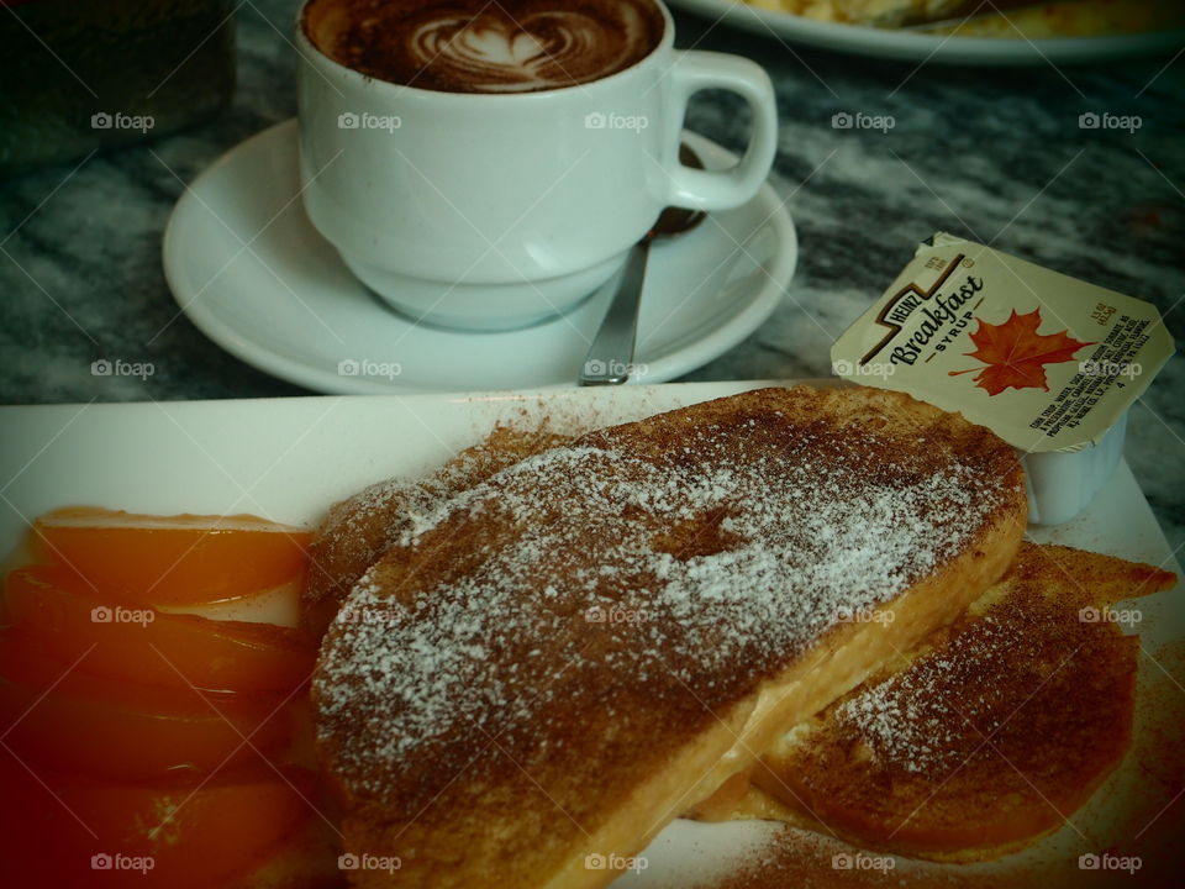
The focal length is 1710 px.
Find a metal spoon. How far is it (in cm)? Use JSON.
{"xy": [628, 296], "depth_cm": 38.5}
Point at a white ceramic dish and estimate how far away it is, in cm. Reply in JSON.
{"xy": [380, 348], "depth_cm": 37.8}
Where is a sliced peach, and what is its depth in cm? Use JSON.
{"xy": [170, 555], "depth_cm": 31.6}
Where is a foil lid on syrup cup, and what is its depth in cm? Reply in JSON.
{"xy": [1014, 361], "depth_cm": 33.4}
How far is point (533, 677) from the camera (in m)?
0.278
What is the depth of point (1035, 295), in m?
0.345
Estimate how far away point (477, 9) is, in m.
0.366
